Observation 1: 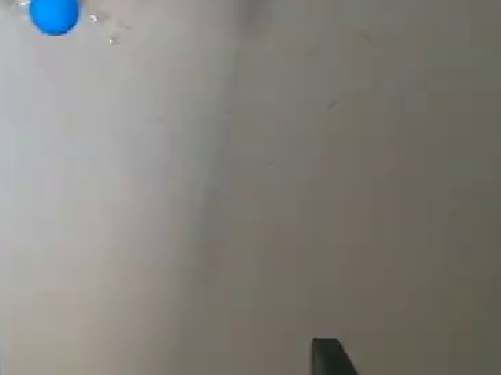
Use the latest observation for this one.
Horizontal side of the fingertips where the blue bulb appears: left
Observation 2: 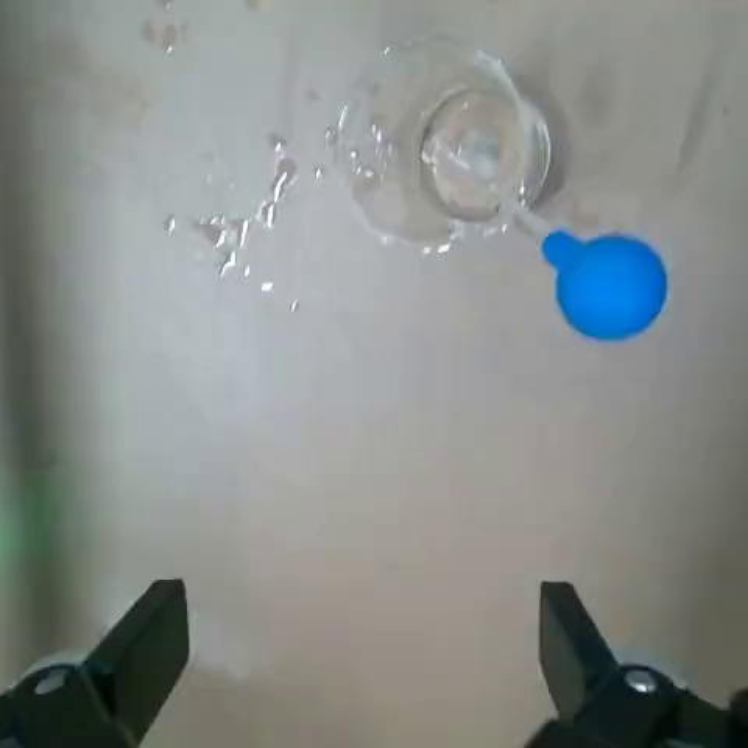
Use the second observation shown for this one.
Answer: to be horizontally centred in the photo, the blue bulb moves left.
